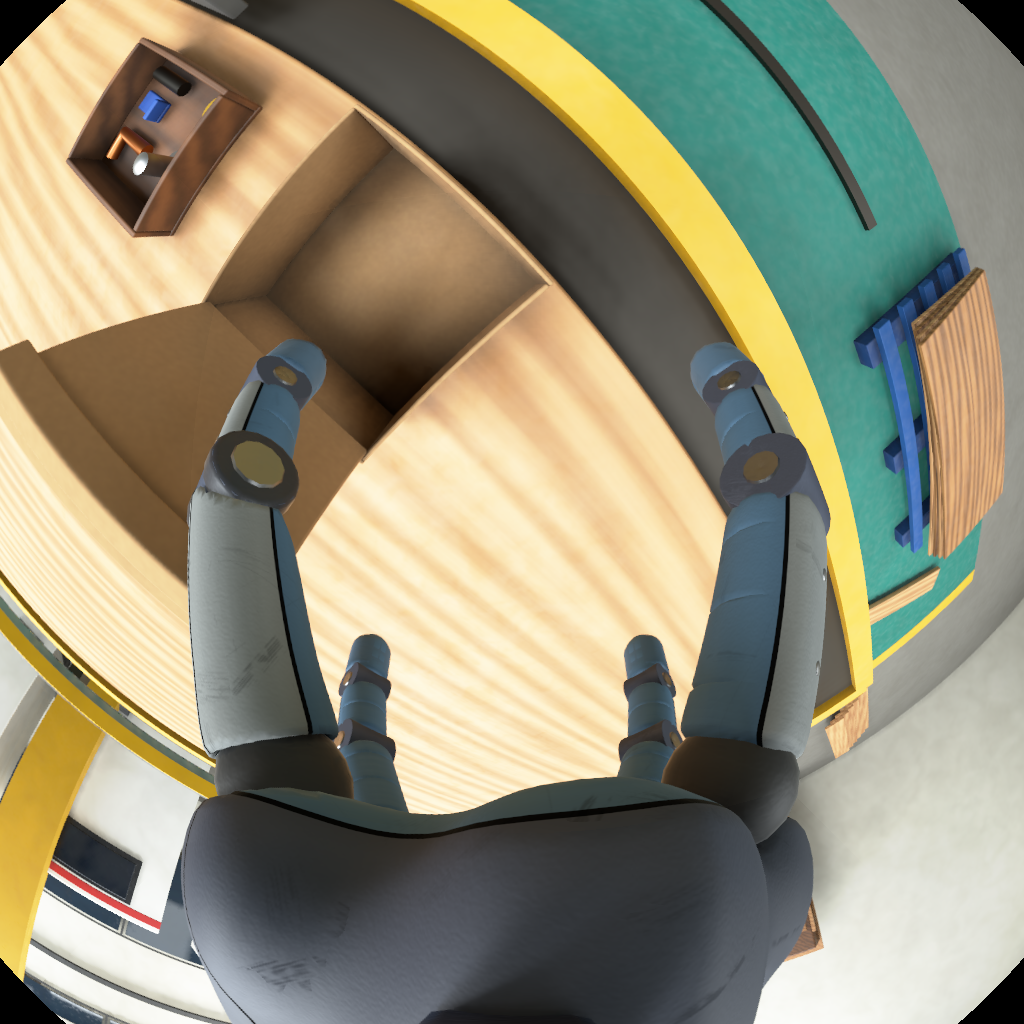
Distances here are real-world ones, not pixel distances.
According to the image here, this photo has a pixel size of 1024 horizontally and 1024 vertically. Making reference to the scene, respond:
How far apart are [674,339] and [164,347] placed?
36.5cm

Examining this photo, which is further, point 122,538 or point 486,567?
point 486,567

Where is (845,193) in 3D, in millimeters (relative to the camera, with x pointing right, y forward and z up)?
(1059, 697, 1012)

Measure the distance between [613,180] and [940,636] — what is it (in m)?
4.254

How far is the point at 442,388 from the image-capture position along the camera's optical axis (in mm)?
312

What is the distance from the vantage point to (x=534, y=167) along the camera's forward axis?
0.783 feet

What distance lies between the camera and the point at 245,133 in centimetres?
17.9

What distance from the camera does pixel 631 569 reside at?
41.2 centimetres

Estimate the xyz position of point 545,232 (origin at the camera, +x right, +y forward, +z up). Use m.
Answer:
(0.026, 0.269, 0.219)

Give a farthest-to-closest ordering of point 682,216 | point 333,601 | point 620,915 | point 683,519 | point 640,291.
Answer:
1. point 333,601
2. point 683,519
3. point 640,291
4. point 682,216
5. point 620,915

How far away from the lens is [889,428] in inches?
44.07

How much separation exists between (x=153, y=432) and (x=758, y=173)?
139.5cm

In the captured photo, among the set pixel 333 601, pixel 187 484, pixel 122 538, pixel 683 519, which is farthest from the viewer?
pixel 333 601

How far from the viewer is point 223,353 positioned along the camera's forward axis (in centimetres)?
17.9

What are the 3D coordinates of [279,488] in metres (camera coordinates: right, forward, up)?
(-0.040, 0.062, 0.004)

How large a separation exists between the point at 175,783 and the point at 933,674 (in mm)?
7421

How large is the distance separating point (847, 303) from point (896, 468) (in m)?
0.724

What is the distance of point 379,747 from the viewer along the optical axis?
110 mm

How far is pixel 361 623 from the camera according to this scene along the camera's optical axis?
1.493 feet

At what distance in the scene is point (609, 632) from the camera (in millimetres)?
463

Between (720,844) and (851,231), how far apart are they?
1.604m

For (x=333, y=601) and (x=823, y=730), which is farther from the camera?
(x=823, y=730)
